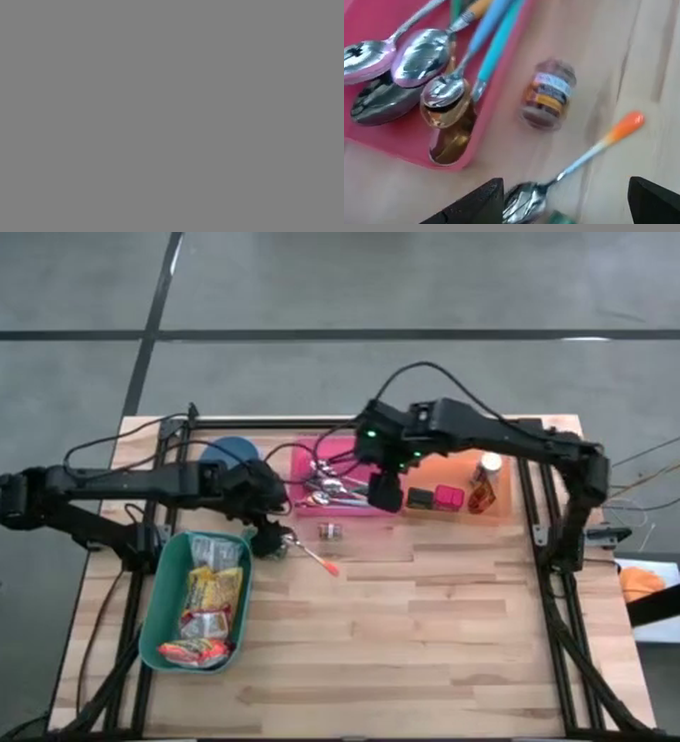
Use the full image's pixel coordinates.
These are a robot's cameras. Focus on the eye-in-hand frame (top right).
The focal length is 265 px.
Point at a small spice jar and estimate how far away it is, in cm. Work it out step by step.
Position in the image: (548, 93)
Edge pixels: (533, 127), (562, 61)
Apparent span = √((562 - 533)² + (127 - 61)²) = 72 px
Actual span ≈ 6.2 cm
Distance from the camera = focal length × actual span / apparent span = 265 × 6.2 / 72 = 22.8 cm
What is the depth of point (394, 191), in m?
0.222
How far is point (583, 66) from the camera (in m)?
0.269
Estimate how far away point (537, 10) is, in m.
0.279
